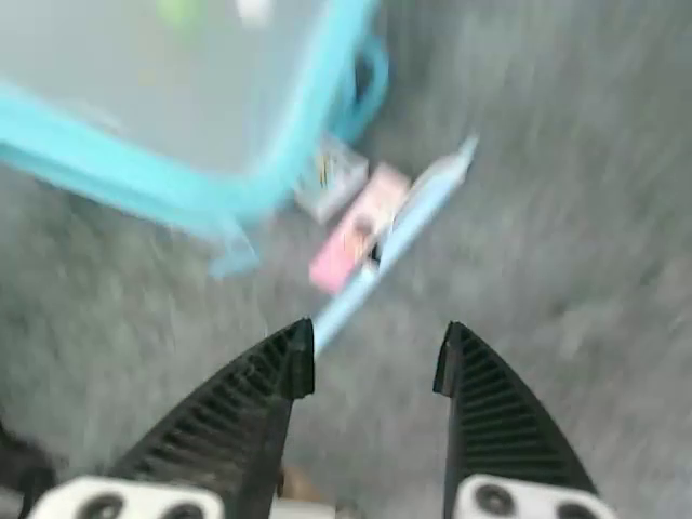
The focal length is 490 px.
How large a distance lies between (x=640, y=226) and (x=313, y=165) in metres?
0.151

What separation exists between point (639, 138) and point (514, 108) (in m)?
0.058

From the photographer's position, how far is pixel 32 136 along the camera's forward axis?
0.125 meters

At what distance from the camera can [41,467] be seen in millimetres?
266

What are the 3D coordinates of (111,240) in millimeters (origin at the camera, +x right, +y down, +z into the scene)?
(-113, -9, 226)

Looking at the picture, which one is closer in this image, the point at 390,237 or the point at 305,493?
the point at 390,237

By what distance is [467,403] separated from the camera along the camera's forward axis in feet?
0.325

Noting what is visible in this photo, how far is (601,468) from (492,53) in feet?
0.738

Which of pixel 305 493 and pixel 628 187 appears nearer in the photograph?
pixel 628 187

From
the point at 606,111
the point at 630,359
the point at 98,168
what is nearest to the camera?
the point at 98,168

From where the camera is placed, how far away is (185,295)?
235 mm

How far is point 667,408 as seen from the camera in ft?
0.833

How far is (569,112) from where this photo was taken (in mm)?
210

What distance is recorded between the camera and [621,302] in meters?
0.233

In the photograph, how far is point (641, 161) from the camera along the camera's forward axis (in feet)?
0.708

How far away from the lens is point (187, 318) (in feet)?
0.784

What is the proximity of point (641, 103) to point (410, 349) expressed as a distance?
15.2 centimetres

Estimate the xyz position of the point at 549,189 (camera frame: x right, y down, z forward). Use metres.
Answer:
(0.086, -0.031, 0.217)

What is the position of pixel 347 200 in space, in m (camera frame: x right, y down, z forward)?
(-0.004, -0.027, 0.219)

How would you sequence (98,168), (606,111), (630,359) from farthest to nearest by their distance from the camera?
(630,359)
(606,111)
(98,168)

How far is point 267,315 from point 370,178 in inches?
3.27

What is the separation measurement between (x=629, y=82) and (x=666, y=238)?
0.237 feet
